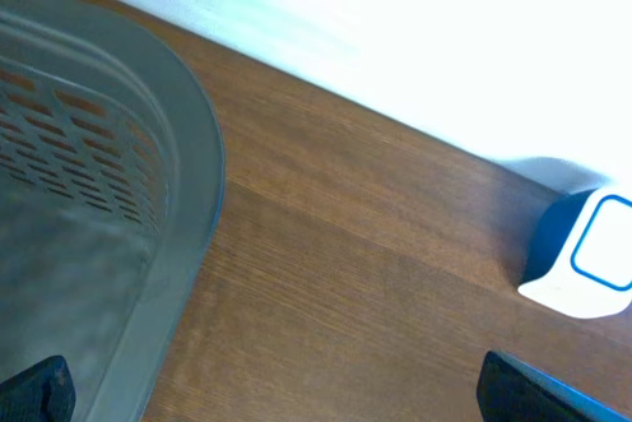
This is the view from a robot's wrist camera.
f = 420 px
In the end effector frame, the vertical misalignment between the approach axis and the basket @ (182, 152) is one inch up.
To bring the tool in line with the basket @ (182, 152), nudge it left.
To be level with the basket @ (182, 152), the gripper must still advance three inches.
